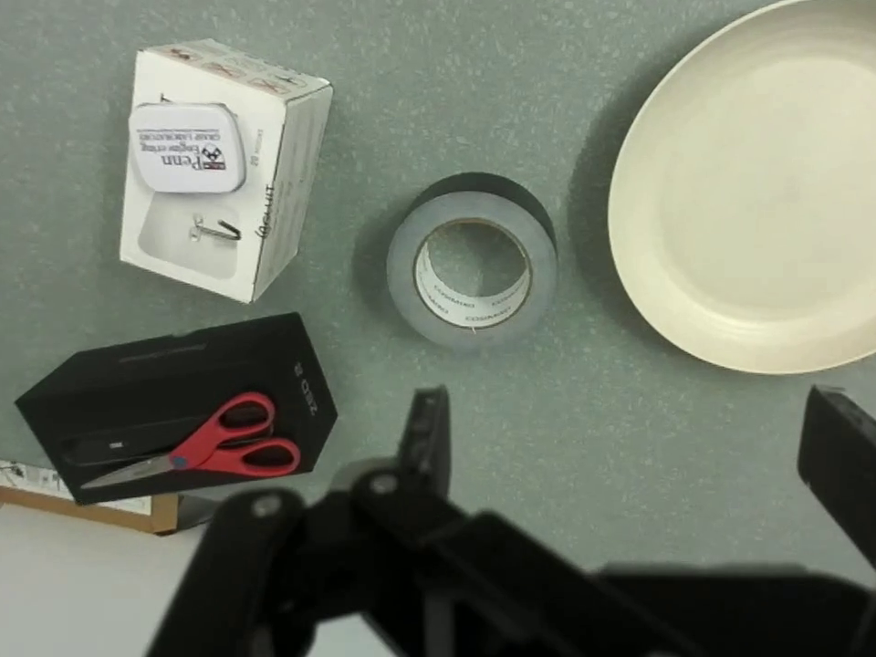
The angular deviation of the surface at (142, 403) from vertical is 83 degrees.
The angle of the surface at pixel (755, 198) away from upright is 89 degrees.
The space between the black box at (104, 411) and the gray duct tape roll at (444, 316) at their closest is 96 millimetres.
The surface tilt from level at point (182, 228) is 3 degrees.
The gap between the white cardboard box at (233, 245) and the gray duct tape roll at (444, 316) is 65 millimetres.
